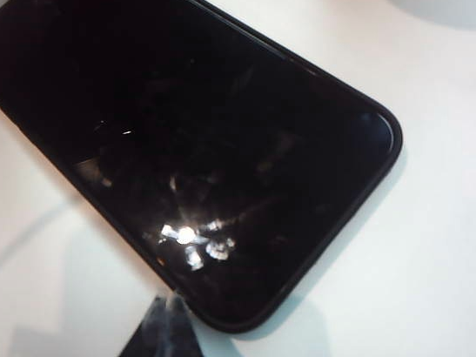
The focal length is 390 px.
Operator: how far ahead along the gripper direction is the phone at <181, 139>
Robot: 51 millimeters
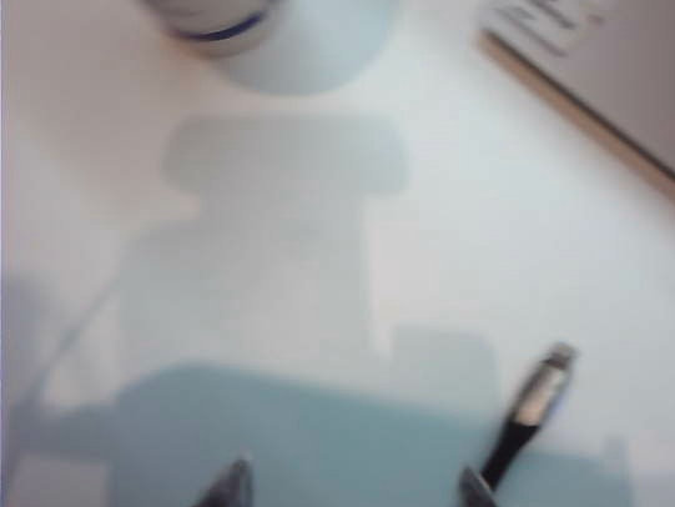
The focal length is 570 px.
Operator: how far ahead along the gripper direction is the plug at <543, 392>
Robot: 63 millimeters
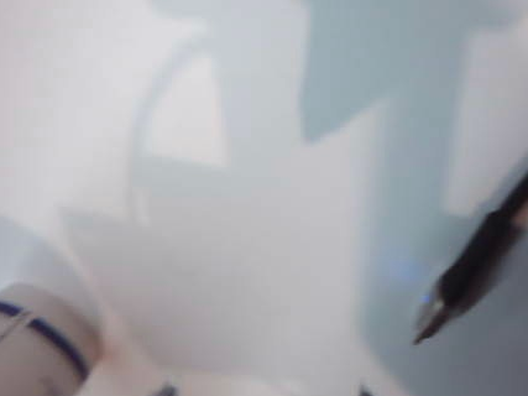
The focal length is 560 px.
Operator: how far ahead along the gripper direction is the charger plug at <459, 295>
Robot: 37 millimeters
